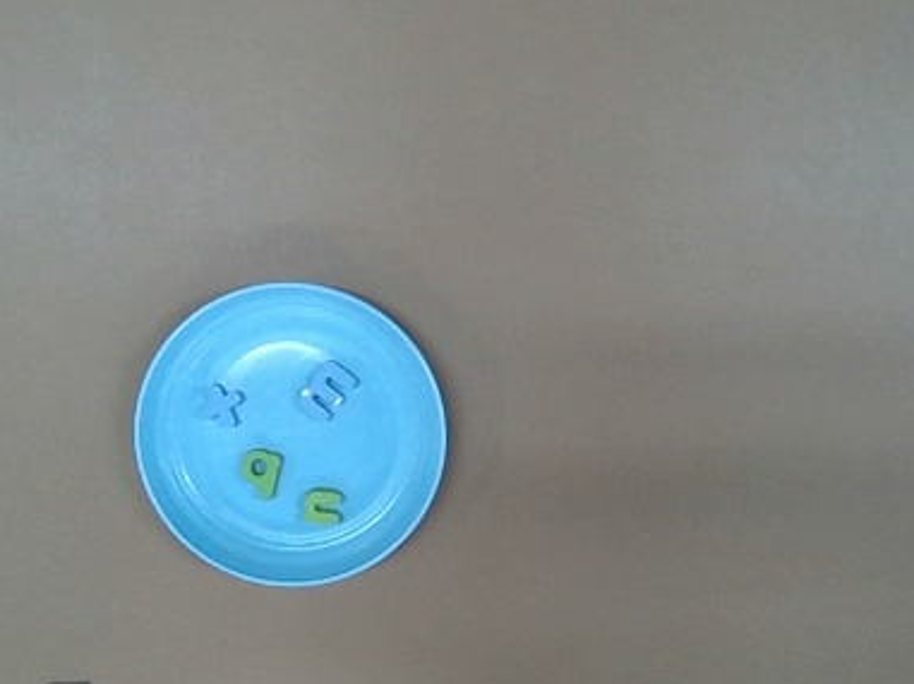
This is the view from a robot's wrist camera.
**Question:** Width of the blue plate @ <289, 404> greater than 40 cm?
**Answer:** nope

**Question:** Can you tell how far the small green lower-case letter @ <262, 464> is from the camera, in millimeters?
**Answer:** 616 mm

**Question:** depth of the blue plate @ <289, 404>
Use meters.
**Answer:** 0.614 m

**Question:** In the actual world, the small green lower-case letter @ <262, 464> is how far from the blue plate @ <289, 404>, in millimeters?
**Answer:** 44 mm

